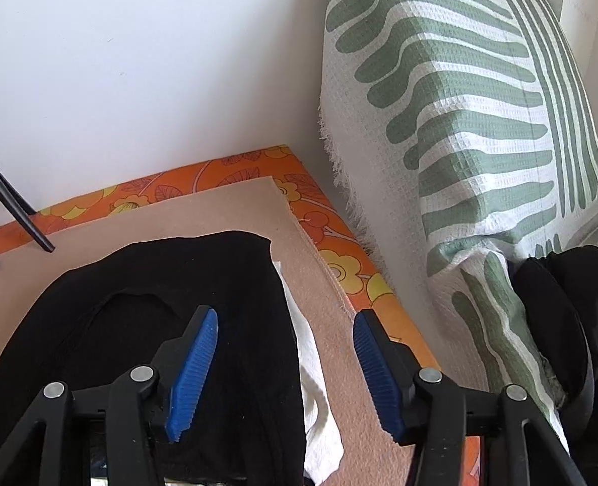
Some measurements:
The spot at (273, 442) and the spot at (257, 223): which of them is farther from the lens? Answer: The spot at (257, 223)
The spot at (371, 11) is it farther from camera than the spot at (344, 211)? Return a boolean. Answer: False
distance the green-striped white pillow at (457, 94) and the spot at (311, 107)
Give it in centimeters. Round it. Say it as you would aloud. Answer: Thirty centimetres
Estimate how far from the lens the green-striped white pillow at (457, 94) is. Give it in centimeters. Round it. Say it as you would aloud. Answer: Twenty-nine centimetres
I'd like the distance from the camera to the spot at (311, 107). Give it in centimeters. Round it. Say it as you would aloud. Answer: Fifty-three centimetres
What's the as-the-crow-flies distance from the spot at (344, 211) to the spot at (191, 479)? Give it in centimeters. Round it. Say it as you would aloud. Answer: Forty-one centimetres
does the spot at (191, 479) exceed 7 centimetres in distance from the camera
Return a boolean. Answer: True
